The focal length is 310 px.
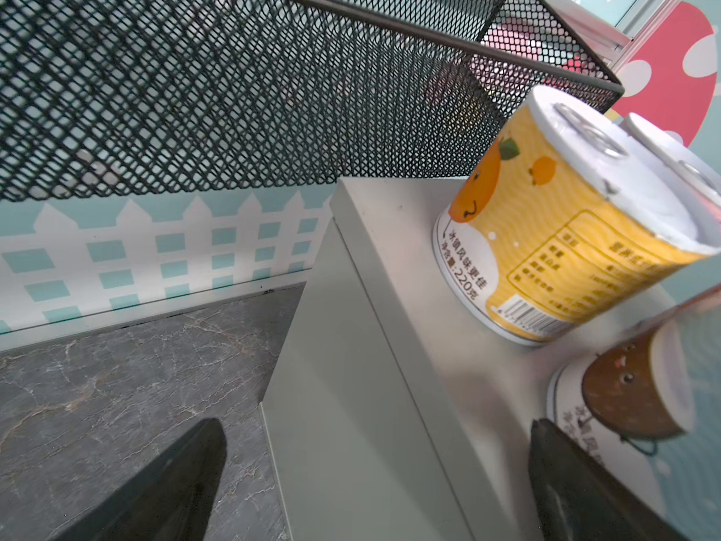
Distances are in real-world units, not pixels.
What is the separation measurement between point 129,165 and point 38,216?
276 mm

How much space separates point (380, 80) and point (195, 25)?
65mm

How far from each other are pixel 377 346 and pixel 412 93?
4.12 inches

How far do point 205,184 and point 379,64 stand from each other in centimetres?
8.9

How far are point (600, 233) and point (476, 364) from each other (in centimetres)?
5.5

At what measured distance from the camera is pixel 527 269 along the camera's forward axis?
0.096 metres

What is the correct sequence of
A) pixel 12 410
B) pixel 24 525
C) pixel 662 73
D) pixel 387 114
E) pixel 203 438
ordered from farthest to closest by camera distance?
pixel 662 73 > pixel 12 410 > pixel 24 525 > pixel 387 114 > pixel 203 438

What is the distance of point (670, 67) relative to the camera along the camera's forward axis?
41.8cm

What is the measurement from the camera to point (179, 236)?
38.5 cm

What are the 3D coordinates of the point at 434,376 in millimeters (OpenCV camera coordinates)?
(25, 33, 104)

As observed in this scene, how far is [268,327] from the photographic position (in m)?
0.463

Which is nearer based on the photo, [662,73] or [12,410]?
[12,410]

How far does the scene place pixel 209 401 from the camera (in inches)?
15.18

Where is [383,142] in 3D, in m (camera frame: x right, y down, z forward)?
(0.012, -0.059, 0.151)

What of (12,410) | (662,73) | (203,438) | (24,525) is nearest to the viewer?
(203,438)

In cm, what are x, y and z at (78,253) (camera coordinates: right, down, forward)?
(-30.0, -1.7, 34.2)

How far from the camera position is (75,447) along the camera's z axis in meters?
0.326

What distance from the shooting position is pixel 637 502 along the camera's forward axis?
6.2cm

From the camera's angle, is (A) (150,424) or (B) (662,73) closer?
(A) (150,424)

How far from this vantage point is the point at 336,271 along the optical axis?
0.161 metres

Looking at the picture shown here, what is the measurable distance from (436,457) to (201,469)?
75 millimetres

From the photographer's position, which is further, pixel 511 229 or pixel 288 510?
pixel 288 510

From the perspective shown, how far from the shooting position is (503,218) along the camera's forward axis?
9.6cm
